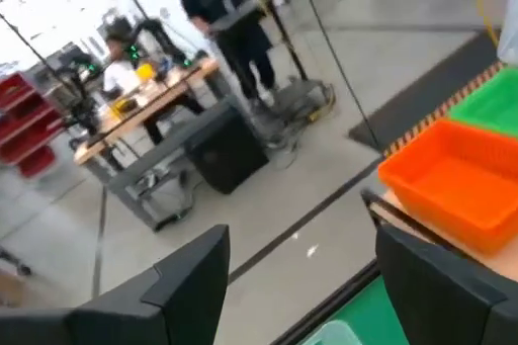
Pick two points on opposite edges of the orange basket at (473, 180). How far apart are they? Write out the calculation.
Physical size ≈ 12.2 cm
Edge pixels: (440, 228), (494, 134)
Apparent size = √((494 − 440)² + (228 − 134)²) = 108 px
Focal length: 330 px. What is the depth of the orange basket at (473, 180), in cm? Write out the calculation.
Distance = focal length × physical size / apparent size = 330 × 12.2 / 108 = 37.3 cm
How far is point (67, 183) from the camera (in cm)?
436.0
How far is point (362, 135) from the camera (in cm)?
231.8
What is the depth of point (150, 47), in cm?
254.8
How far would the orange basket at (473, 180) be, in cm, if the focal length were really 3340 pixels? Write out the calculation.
Distance = focal length × physical size / apparent size = 3340 × 12.2 / 108 = 377.3 cm
